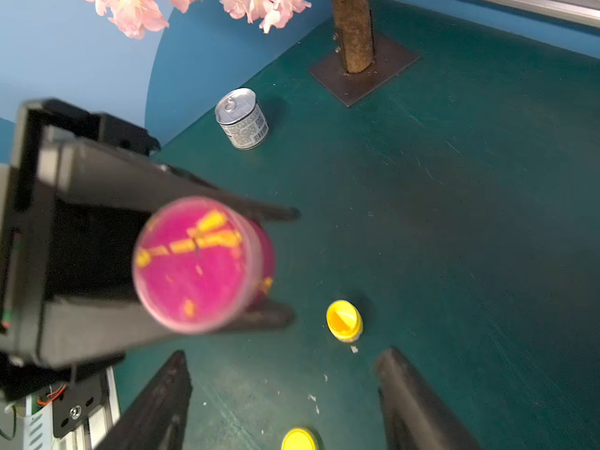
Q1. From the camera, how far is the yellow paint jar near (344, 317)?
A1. About 31.3 centimetres

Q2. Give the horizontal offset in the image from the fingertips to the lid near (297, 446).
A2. Right 1.6 centimetres

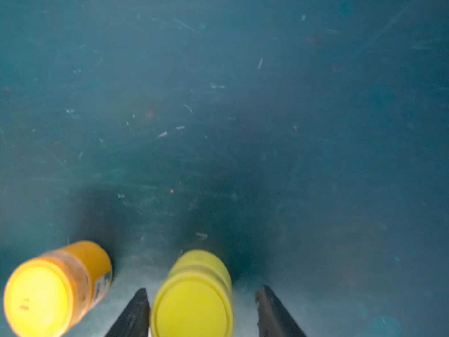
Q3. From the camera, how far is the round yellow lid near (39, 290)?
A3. About 9.1 centimetres

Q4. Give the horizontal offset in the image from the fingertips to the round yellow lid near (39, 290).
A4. Left 6.8 centimetres

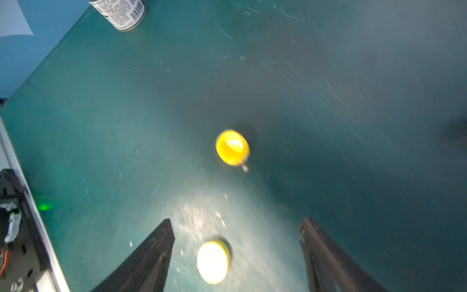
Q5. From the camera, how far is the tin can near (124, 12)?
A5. About 29.4 centimetres

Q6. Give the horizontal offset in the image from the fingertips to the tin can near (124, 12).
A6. Left 20.2 centimetres

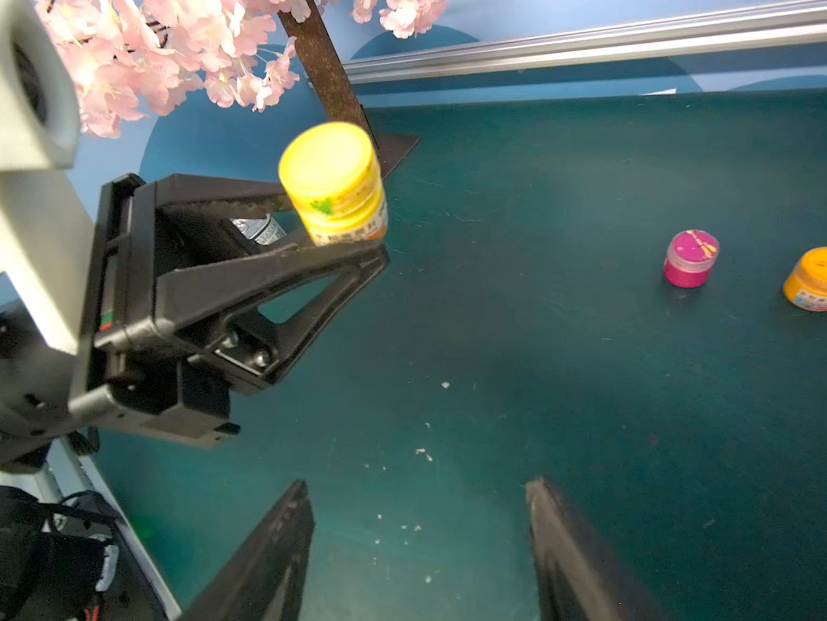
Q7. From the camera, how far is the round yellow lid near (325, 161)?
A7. About 12.1 centimetres

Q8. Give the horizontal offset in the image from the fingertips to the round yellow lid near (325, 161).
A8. Left 3.1 centimetres

